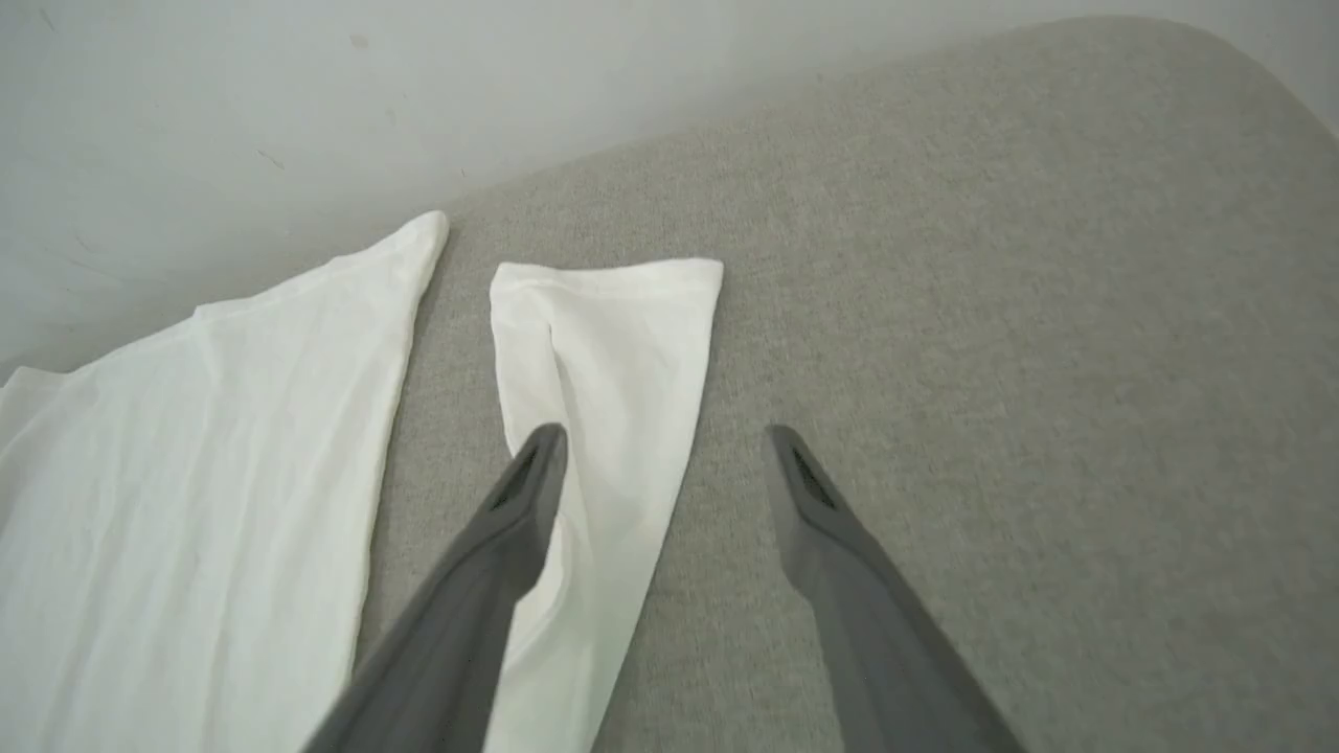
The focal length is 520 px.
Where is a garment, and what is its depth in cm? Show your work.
Location: (602, 333)
Opposite edges: (601, 717), (606, 269)
Apparent size = √((606 − 601)² + (717 − 269)²) = 448 px
Real size ≈ 16.4 cm
Distance from the camera = focal length × real size / apparent size = 520 × 16.4 / 448 = 19.0 cm
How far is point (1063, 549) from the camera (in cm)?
14.3
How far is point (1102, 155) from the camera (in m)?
0.20
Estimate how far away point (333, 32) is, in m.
0.30
